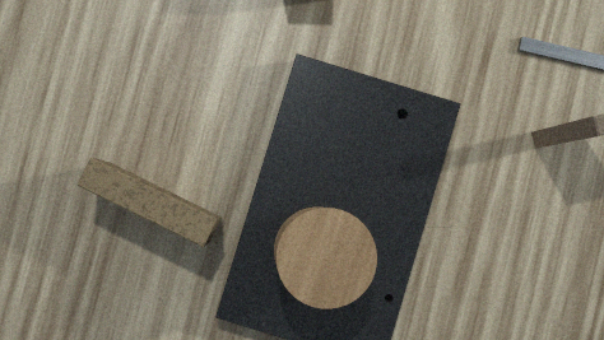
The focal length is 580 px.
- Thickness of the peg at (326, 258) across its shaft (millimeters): 48
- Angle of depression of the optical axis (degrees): 85
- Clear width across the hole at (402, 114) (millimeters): 6
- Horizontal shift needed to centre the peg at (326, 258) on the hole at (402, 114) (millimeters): 90
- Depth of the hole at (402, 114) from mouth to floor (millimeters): 11
